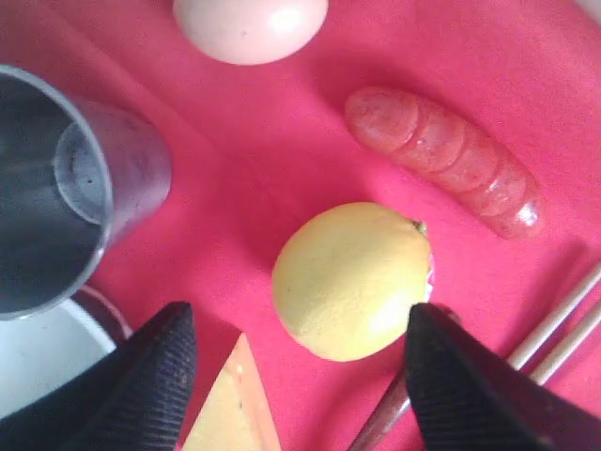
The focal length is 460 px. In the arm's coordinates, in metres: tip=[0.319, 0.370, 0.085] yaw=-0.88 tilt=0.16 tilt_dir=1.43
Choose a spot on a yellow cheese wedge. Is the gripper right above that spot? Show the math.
Yellow cheese wedge: pixel (235, 422)
Where the gripper would land: (315, 267)
Gap right in the image ≈ -0.033 m
Gap up in the image ≈ -0.076 m
Image right, in the arm's axes = (cos(yaw), sin(yaw)) = (cos(-0.88), sin(-0.88)) = (0.637, -0.771)
Image up, in the arm's axes = (-sin(yaw), cos(yaw)) = (0.771, 0.637)
Move = gap right · image right + gap up · image up = -0.033 · (0.637, -0.771) + (-0.076) · (0.771, 0.637) = (-0.080, -0.023) m
Target = tip + move = (0.319, 0.370) + (-0.080, -0.023) = (0.239, 0.347) m
Length of the move = √((-0.080)² + (-0.023)²) = 0.083 m
Lined up (within 0.02 m)? 0.083 ≥ 0.02, so no
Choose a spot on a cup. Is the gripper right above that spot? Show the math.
Cup: pixel (86, 166)
Where the gripper would land: (315, 267)
Gap right in the image ≈ -0.110 m
Gap up in the image ≈ 0.025 m
Image right, in the arm's axes = (cos(yaw), sin(yaw)) = (cos(-0.88), sin(-0.88)) = (0.637, -0.771)
Image up, in the arm's axes = (-sin(yaw), cos(yaw)) = (0.771, 0.637)
Move = gap right · image right + gap up · image up = -0.110 · (0.637, -0.771) + 0.025 · (0.771, 0.637) = (-0.051, 0.101) m
Target = tip + move = (0.319, 0.370) + (-0.051, 0.101) = (0.268, 0.471) m
Length of the move = √((-0.051)² + 0.101²) = 0.113 m
Lined up (within 0.02 m)? 0.113 ≥ 0.02, so no
